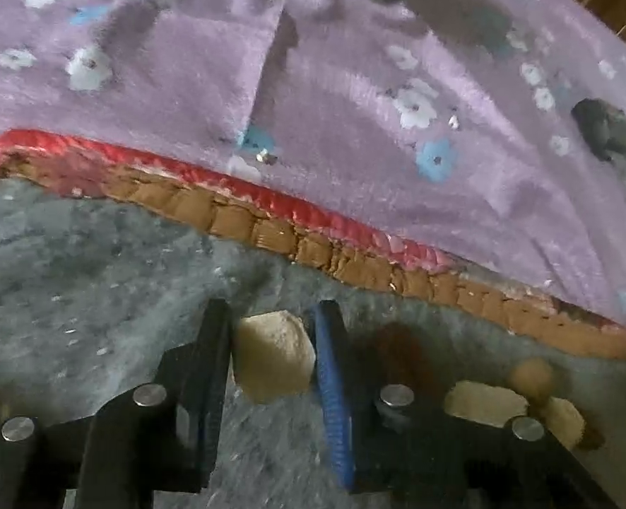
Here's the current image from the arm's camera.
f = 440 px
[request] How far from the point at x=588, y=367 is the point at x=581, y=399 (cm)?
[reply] Just about 1.7 cm.
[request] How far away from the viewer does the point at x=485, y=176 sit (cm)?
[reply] The point at x=485, y=176 sits about 20.7 cm away.
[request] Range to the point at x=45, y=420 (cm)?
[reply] 11.0 cm or so.
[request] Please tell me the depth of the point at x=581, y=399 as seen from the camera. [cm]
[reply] Depth: 18.1 cm.
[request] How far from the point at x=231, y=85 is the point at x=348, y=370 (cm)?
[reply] Best guess: 14.6 cm.
